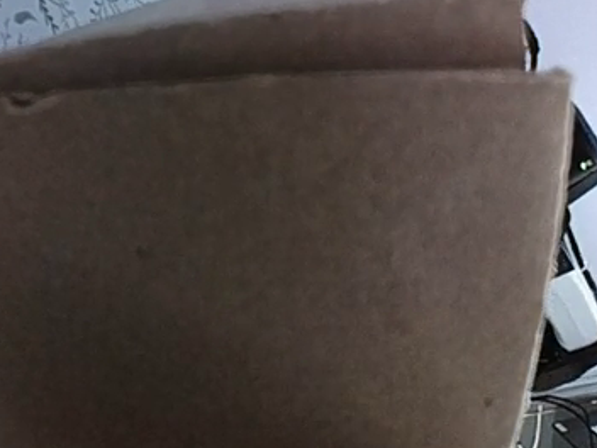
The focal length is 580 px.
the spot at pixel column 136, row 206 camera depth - 0.05 m
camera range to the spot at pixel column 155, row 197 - 0.05 m
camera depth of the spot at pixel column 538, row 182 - 0.05 m
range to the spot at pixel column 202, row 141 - 0.05 m
